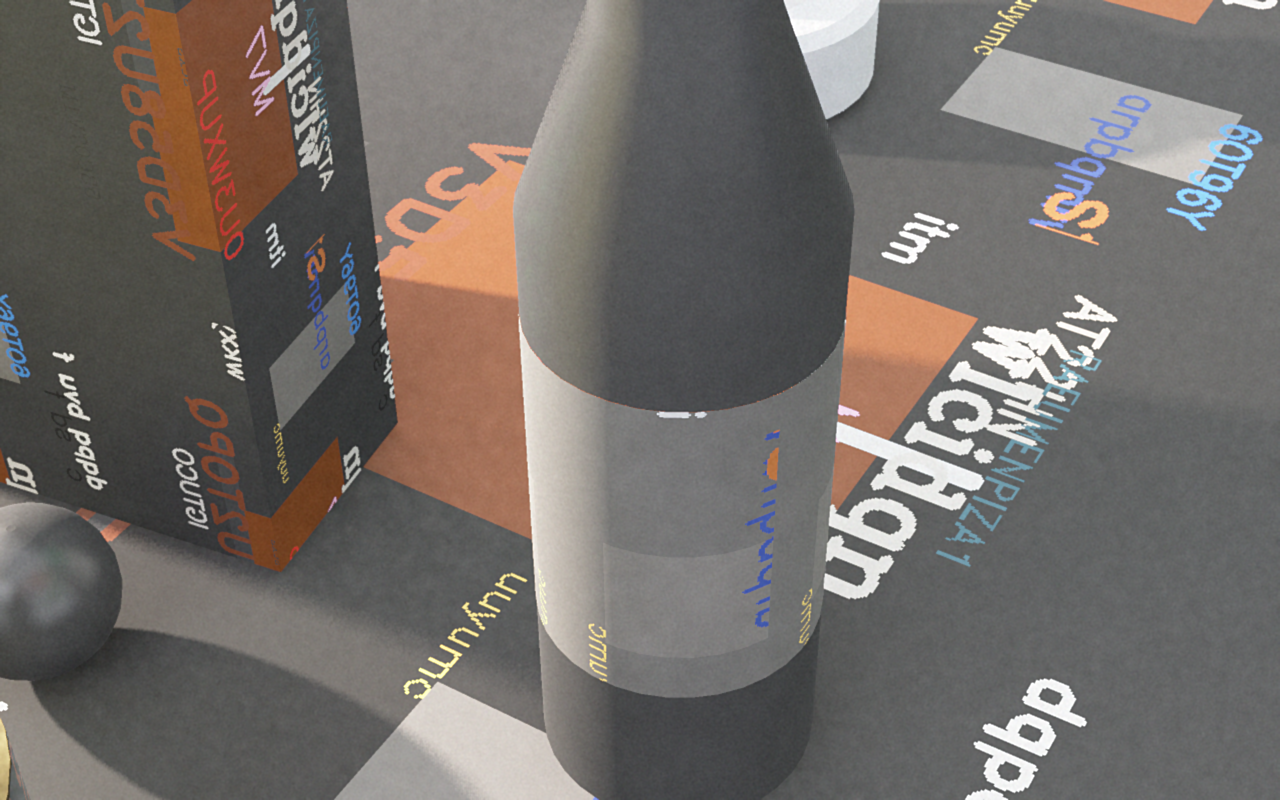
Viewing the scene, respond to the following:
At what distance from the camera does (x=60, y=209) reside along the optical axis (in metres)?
0.403

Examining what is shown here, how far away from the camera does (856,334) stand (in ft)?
1.713

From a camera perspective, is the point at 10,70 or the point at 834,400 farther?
the point at 10,70

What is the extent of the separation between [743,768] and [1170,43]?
0.355m

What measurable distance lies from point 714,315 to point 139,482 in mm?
199

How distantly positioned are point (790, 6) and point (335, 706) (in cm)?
27.9

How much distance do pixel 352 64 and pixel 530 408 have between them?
0.115 m

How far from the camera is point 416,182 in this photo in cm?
58.0

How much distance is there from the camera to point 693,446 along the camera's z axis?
32.9 cm

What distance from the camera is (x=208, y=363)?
0.415 m

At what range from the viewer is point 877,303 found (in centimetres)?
53.3

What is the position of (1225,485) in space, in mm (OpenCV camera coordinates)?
(148, 22, 475)

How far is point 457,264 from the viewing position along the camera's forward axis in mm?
548

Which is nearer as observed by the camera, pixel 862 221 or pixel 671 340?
pixel 671 340

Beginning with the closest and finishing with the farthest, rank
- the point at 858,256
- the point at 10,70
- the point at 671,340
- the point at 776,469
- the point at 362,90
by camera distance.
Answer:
the point at 671,340 → the point at 776,469 → the point at 10,70 → the point at 858,256 → the point at 362,90

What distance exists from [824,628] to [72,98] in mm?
204

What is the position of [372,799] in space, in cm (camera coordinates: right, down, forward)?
(-5.7, 8.6, 40.3)

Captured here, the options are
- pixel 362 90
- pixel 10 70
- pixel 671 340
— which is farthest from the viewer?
pixel 362 90

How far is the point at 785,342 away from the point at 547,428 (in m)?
0.050

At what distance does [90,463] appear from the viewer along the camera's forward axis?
45.7 centimetres

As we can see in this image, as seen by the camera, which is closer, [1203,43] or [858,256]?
[858,256]

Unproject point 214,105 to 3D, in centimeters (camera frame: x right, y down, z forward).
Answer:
(-8.5, -5.9, 37.5)

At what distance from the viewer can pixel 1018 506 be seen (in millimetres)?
470
